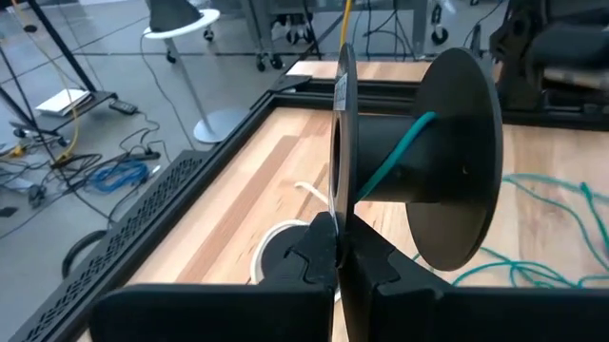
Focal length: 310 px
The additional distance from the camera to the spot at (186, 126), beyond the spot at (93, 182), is 0.29 meters.
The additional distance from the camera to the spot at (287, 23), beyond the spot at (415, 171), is 2.65 meters.
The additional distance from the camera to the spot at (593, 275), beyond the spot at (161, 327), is 0.21 meters.
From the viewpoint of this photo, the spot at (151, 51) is 3.31 meters away.
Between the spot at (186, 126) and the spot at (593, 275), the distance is 2.07 meters.
